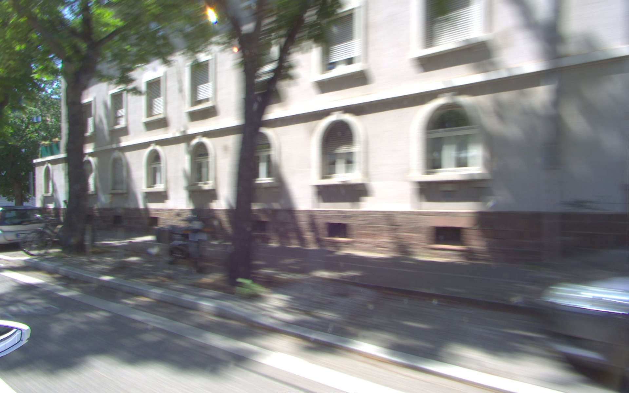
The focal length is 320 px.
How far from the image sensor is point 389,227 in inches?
331

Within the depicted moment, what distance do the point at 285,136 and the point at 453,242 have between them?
5.80 metres

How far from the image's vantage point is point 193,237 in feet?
23.4

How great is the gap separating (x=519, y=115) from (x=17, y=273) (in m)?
11.4

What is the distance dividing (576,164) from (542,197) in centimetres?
86

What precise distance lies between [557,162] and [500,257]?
2213mm

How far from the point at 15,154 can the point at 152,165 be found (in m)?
23.7

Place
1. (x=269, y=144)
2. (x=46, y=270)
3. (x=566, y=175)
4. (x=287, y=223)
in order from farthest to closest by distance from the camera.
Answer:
(x=269, y=144) → (x=287, y=223) → (x=46, y=270) → (x=566, y=175)

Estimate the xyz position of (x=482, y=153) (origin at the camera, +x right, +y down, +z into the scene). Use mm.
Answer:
(3809, -1076, 7312)

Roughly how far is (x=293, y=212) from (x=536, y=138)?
6.50m

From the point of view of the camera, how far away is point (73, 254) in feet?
27.6

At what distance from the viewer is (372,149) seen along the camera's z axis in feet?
28.7

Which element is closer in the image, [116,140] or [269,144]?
[269,144]

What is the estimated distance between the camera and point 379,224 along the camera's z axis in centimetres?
859

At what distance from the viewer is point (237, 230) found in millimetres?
5445

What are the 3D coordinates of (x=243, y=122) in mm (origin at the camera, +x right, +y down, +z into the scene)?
(-1218, -1306, 5471)

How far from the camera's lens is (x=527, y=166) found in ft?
22.6

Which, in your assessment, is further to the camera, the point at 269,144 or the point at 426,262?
the point at 269,144

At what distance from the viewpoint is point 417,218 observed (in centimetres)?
805

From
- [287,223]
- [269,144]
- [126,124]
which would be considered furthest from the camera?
[126,124]

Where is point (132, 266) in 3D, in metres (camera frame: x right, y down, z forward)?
(-4.11, 1.38, 7.25)

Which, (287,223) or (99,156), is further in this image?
(99,156)

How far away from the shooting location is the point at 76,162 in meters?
8.91
